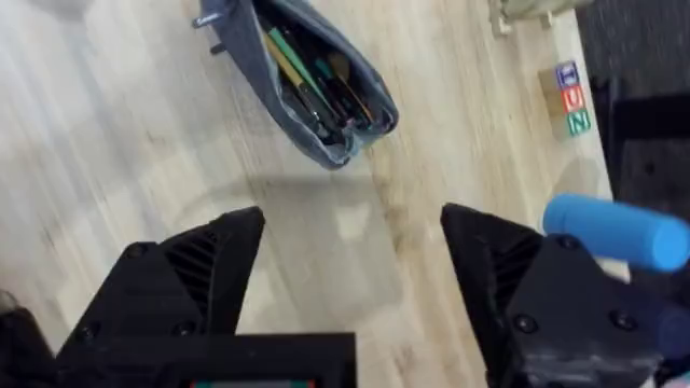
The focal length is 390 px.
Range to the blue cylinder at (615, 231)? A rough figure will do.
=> 43 cm.
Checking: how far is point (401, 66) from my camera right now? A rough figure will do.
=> 45 cm.
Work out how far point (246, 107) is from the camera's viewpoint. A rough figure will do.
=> 42 cm.
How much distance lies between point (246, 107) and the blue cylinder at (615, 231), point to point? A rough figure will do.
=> 42 cm.
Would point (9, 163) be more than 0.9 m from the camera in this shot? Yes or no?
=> No.
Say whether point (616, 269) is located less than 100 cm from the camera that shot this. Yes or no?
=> Yes.
